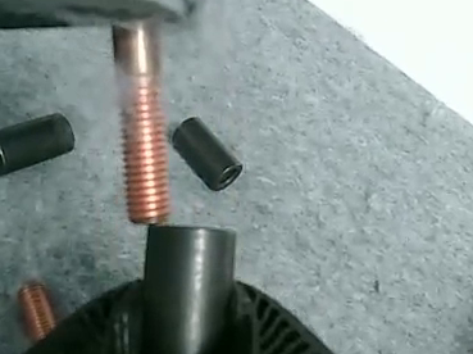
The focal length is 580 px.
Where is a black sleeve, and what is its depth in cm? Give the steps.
Location: (183, 309)
Edge pixels: (144, 315), (232, 324)
Apparent size = sqrt((232 - 144)**2 + (324 - 315)**2) = 88 px
True size ~ 1.9 cm
Distance from the camera = focal length * true size / apparent size = 580 * 1.9 / 88 = 12.5 cm
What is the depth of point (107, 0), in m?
0.087
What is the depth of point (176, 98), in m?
0.311
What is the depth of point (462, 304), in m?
0.289
